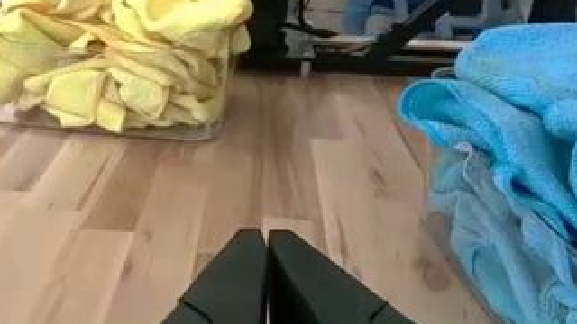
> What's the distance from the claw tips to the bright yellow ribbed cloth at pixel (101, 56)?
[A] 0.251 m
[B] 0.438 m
[B]
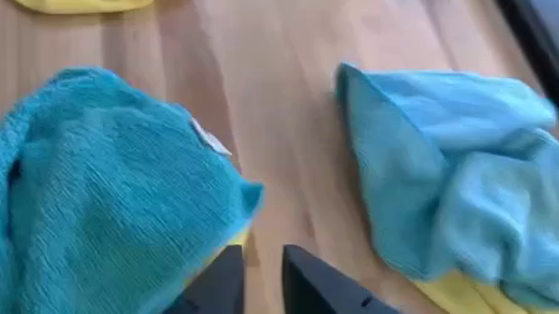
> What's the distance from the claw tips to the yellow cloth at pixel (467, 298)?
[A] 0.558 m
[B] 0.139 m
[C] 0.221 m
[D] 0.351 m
[C]
